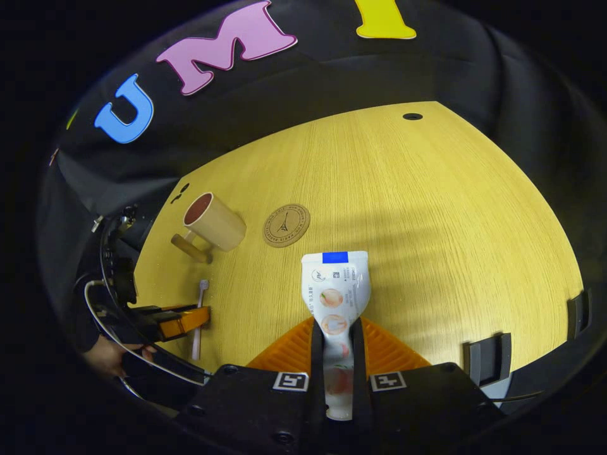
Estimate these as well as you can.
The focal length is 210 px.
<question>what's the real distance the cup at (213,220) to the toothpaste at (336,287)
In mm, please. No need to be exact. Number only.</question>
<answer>260</answer>
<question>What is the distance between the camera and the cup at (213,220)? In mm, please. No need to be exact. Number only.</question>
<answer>311</answer>
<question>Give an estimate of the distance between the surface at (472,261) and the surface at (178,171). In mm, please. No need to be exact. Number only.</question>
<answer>992</answer>
